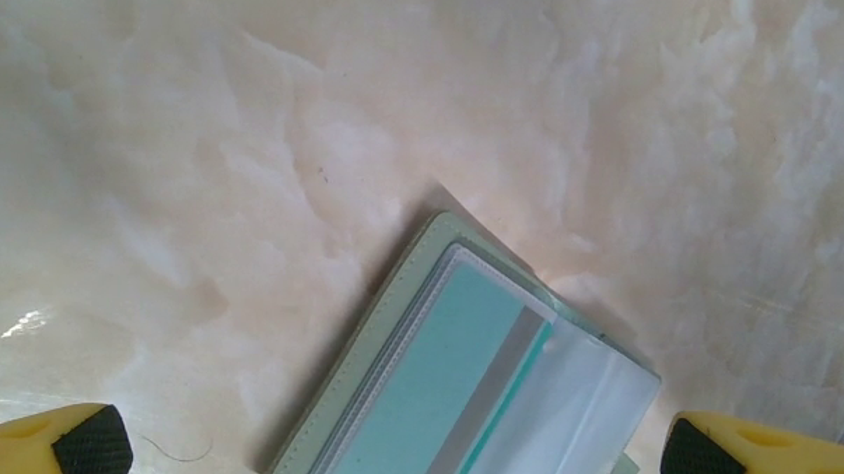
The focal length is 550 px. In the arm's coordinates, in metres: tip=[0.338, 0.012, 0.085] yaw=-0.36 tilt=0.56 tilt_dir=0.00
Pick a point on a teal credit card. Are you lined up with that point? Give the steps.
Teal credit card: at (433, 399)
Spot straight below the gripper: (262, 297)
Error right in the image: about 0.051 m
Error up in the image: about -0.041 m
Image right, in the arm's axes = (cos(yaw), sin(yaw)) = (cos(-0.36), sin(-0.36)) = (0.936, -0.352)
Image up, in the arm's axes = (-sin(yaw), cos(yaw)) = (0.352, 0.936)
Move = error right * image right + error up * image up = 0.051 * (0.936, -0.352) + (-0.041) * (0.352, 0.936) = (0.033, -0.056) m
Goal = tip + move = (0.338, 0.012) + (0.033, -0.056) = (0.371, -0.044) m
Distance to move = sqrt(0.033^2 + (-0.056)^2) = 0.065 m
Lined up (within 0.02 m)? 0.065 >= 0.02, so no
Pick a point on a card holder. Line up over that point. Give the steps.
Card holder: at (349, 378)
Spot straight below the gripper: (262, 297)
Error right in the image: about 0.022 m
Error up in the image: about -0.027 m
Image right, in the arm's axes = (cos(yaw), sin(yaw)) = (cos(-0.36), sin(-0.36)) = (0.936, -0.352)
Image up, in the arm's axes = (-sin(yaw), cos(yaw)) = (0.352, 0.936)
Move = error right * image right + error up * image up = 0.022 * (0.936, -0.352) + (-0.027) * (0.352, 0.936) = (0.011, -0.033) m
Goal = tip + move = (0.338, 0.012) + (0.011, -0.033) = (0.349, -0.021) m
Distance to move = sqrt(0.011^2 + (-0.033)^2) = 0.035 m
Lined up before the move (within 0.02 m)? 0.035 >= 0.02, so no
